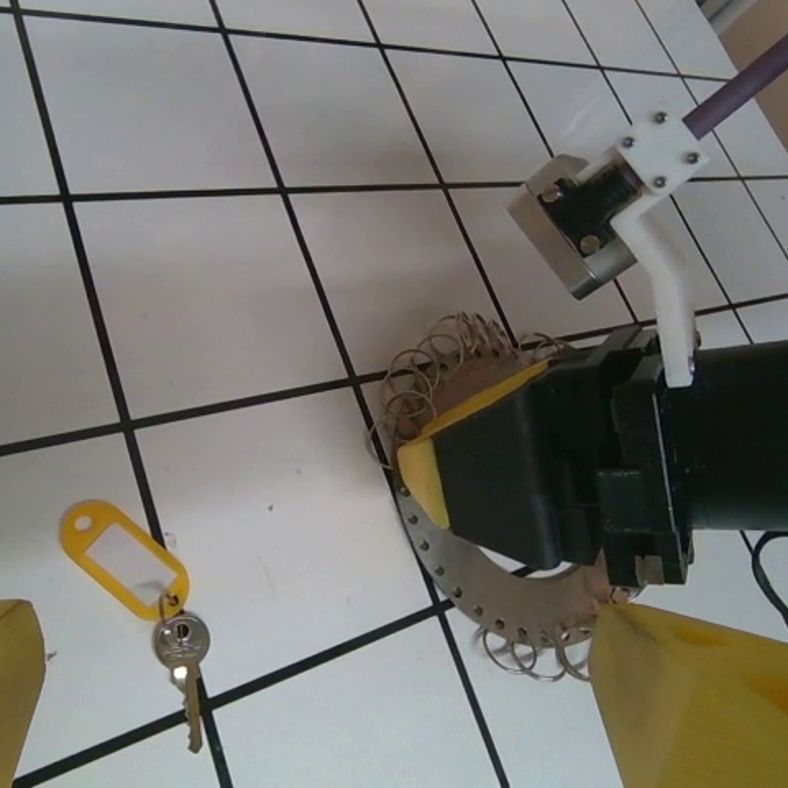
What left-right shift would put the TCP in line with the yellow tag at (123, 560)? Round it. Write numbers in words.
Answer:
six centimetres left
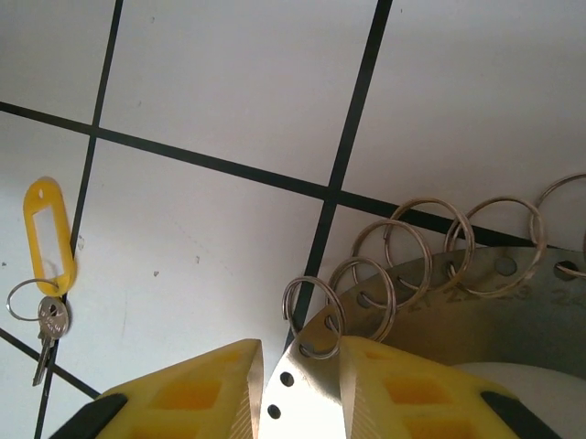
What left-right shift would put the TCP in line with the key at (47, 329)? Round it. Write numbers in words.
Answer:
eleven centimetres left
